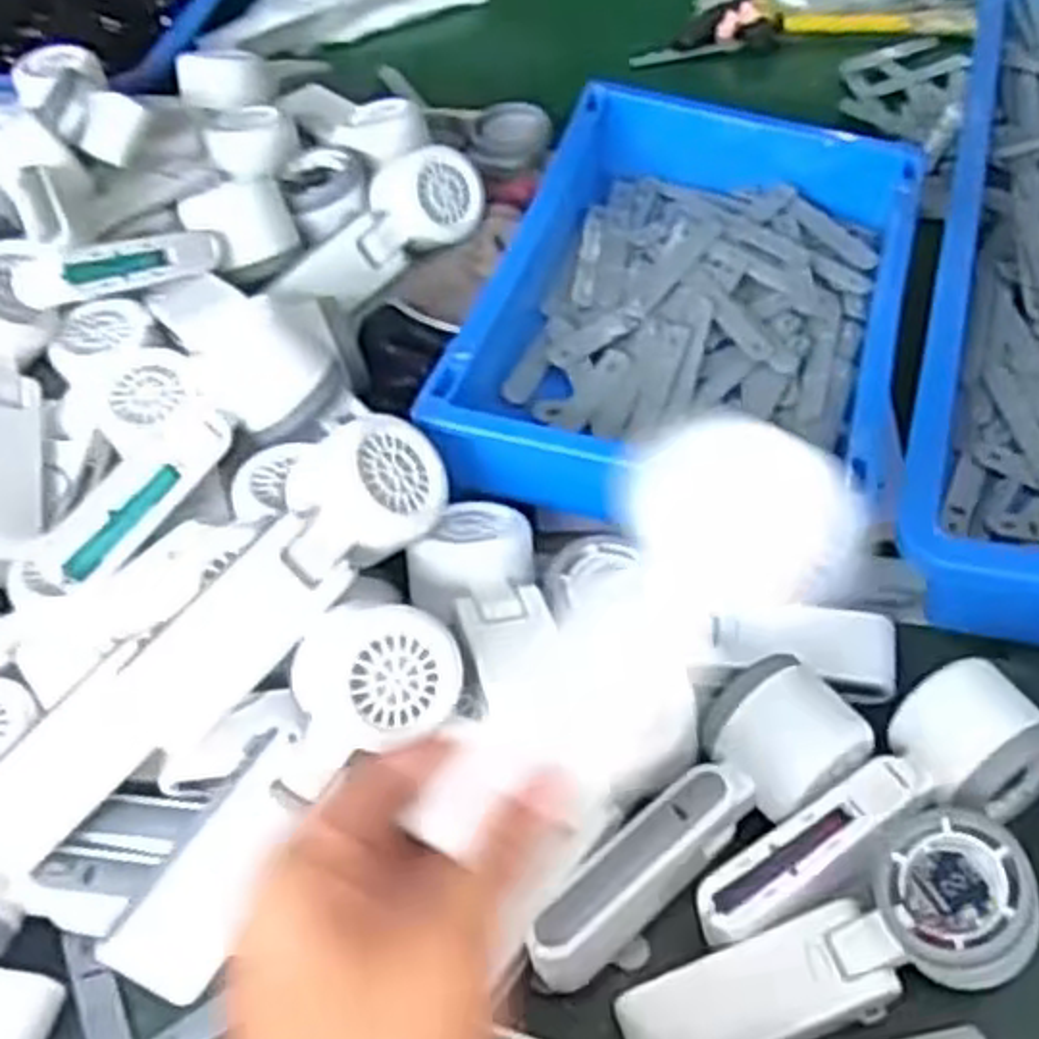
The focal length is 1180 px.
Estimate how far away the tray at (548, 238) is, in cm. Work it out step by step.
Opposite edges: (413, 407), (893, 407)
Physical span: about 26.1 cm
Apparent span = 893 - 413 = 480 px
Depth = focal length * physical span / apparent span = 1180 * 26.1 / 480 = 64.2 cm
